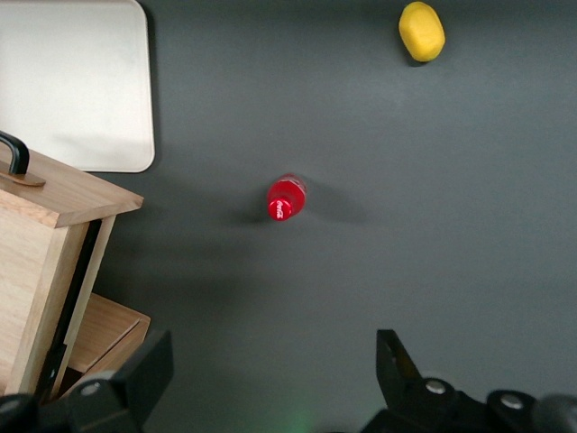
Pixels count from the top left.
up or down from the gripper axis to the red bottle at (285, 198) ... up
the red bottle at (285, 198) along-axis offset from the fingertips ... 26.1 cm
